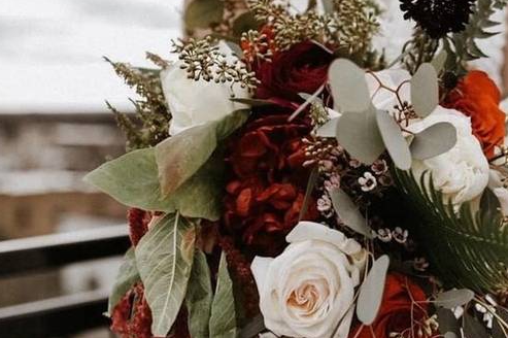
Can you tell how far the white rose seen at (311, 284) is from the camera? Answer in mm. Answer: approximately 793mm
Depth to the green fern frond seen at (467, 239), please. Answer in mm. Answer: approximately 810mm
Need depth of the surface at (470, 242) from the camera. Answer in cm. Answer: approximately 80.8cm
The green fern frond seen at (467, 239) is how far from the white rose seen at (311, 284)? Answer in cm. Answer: approximately 11.5cm
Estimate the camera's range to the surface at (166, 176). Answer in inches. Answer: approximately 32.0in
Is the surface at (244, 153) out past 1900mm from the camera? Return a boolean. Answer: false
